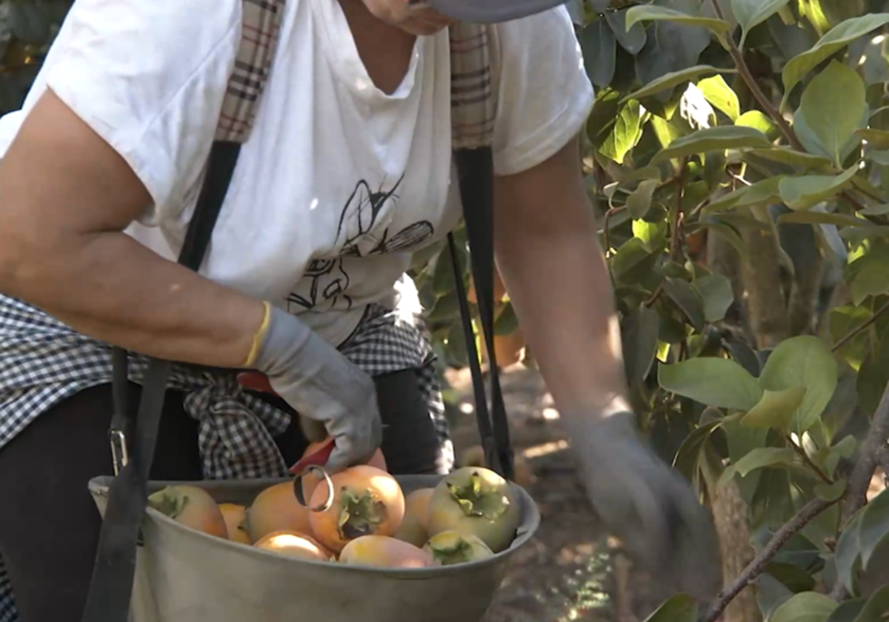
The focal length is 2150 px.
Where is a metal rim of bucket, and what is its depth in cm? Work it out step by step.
Pixel: (374, 570)
Opposite edges: (93, 492), (524, 546)
Span in the image = sqrt((524 - 93)**2 + (546 - 492)**2) = 434 px
Real span ~ 36.5 cm
Depth = focal length * real span / span in the image = 2150 * 36.5 / 434 = 180.8 cm
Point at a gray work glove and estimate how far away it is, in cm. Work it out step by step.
Pixel: (646, 503)
Opposite edges: (575, 412), (714, 594)
Span in the image = sqrt((714 - 575)**2 + (594 - 412)**2) = 229 px
Real span ~ 21.3 cm
Depth = focal length * real span / span in the image = 2150 * 21.3 / 229 = 200.0 cm
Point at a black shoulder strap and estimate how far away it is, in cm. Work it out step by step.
Pixel: (483, 280)
Opposite edges: (470, 149), (501, 475)
Span in the image = sqrt((501 - 470)**2 + (475 - 149)**2) = 327 px
Real span ~ 31.4 cm
Depth = focal length * real span / span in the image = 2150 * 31.4 / 327 = 206.5 cm
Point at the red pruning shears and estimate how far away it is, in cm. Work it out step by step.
Pixel: (267, 387)
Opposite edges: (245, 372), (323, 466)
Span in the image = sqrt((323 - 245)**2 + (466 - 372)**2) = 122 px
Real span ~ 11.1 cm
Depth = focal length * real span / span in the image = 2150 * 11.1 / 122 = 195.6 cm
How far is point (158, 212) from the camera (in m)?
1.830
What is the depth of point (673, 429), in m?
2.534
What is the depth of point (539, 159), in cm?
210.3
